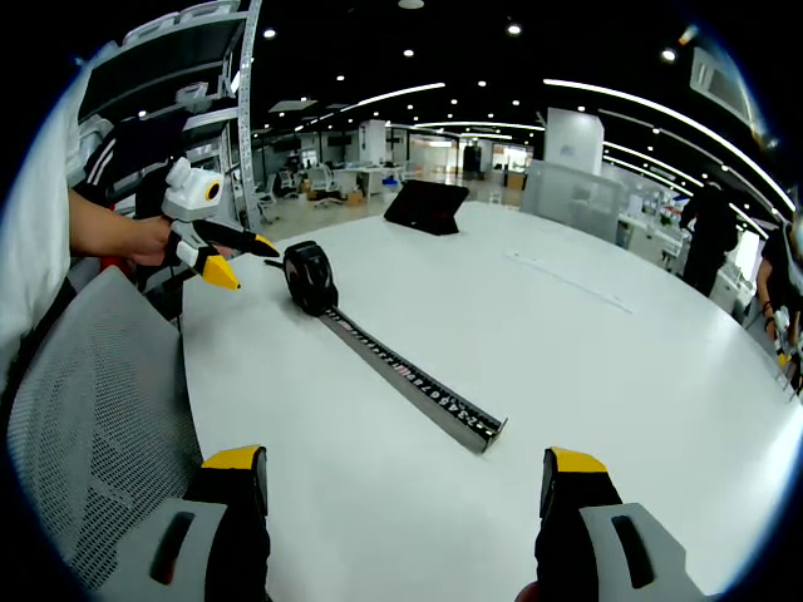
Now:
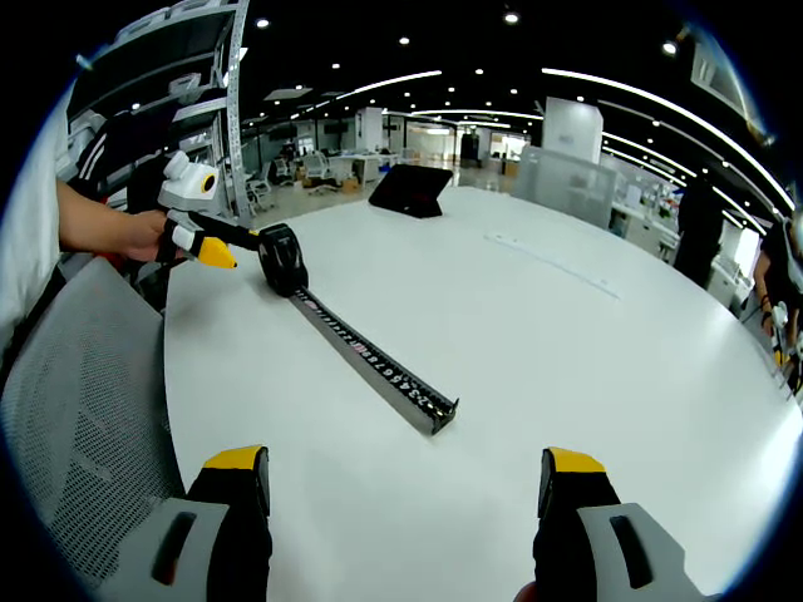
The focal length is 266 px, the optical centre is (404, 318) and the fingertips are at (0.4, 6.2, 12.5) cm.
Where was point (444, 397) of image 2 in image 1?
[492, 417]
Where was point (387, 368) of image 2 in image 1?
[433, 390]
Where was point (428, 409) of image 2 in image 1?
[478, 429]
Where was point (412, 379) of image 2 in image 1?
[459, 401]
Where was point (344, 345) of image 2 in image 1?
[386, 367]
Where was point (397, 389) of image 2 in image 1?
[446, 411]
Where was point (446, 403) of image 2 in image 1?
[493, 422]
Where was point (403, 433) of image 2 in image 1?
[450, 451]
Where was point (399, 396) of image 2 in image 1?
[449, 418]
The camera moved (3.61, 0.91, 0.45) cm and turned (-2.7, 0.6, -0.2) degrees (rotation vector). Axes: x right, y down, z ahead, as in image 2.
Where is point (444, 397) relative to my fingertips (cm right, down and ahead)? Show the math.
Same point in image 1: (492, 417)
Lens distortion: too large to triangulate
Depth by eye ~ 18.9 cm
Right of the camera ~ 2.9 cm
Down from the camera ~ 5.8 cm
From the fingertips = (right, down, depth) - fingertips = (2.9, 5.8, 18.9) - (0.4, 6.2, 12.5) = (2.5, -0.4, 6.4) cm
Would closing now pinch that exact spot? no
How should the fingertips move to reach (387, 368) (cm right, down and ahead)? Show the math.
Same point in image 1: (433, 390)
Lens distortion: small
Corrected for the turn = (433, 390) rotated by (2.7, -0.6, 0.2) degrees = (430, 377)
Parallax in x = 430 - 387 = 43 px
Pixels from centre = 430 - 404 = 26 px
Depth = (focal length * move right - pixels from centre * move ahead) / parallax = (266 * 3.61 - 26 * 0.45) / 43 = (960.26 - 11.7) / 43 = 948.56 / 43 = 22.1 cm
Right of the camera = (x - centre x) * depth / focal length = (387 - 404) * 22.1 / 266 = -1.4 cm
Down from the camera = (y - centre y) * depth / focal length = (368 - 318) * 22.1 / 266 = 4.2 cm
From the fingertips = (right, down, depth) - fingertips = (-1.4, 4.2, 22.1) - (0.4, 6.2, 12.5) = (-1.8, -2.0, 9.6) cm
Would closing now pinch that exact spot? no
